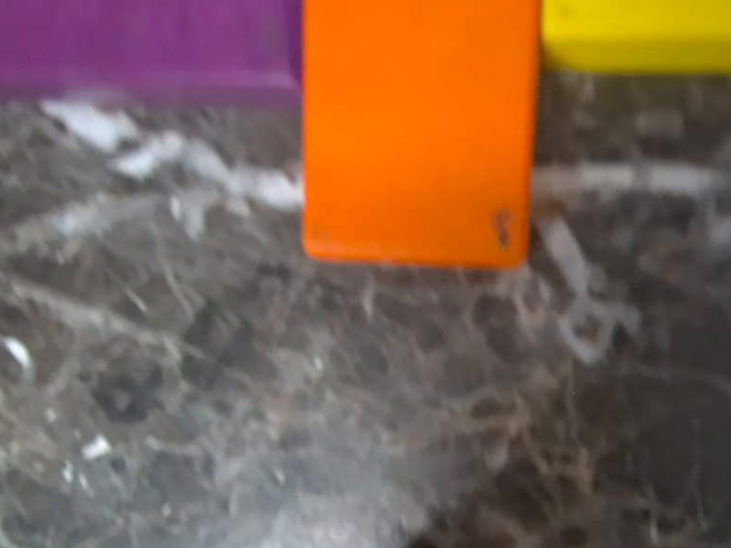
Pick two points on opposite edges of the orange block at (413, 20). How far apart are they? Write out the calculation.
Actual span ≈ 2.9 cm
Opposite edges: (302, 17), (539, 24)
Span in the image = √((539 - 302)² + (24 - 17)²) = 237 px
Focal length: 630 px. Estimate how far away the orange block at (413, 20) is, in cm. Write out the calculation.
Depth = focal length · actual span / span in the image = 630 · 2.9 / 237 = 7.7 cm
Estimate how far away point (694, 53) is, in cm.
7.7
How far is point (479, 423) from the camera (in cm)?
9.5
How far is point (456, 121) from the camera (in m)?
0.07
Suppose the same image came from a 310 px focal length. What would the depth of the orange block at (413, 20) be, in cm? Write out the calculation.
Depth = focal length · actual span / span in the image = 310 · 2.9 / 237 = 3.8 cm
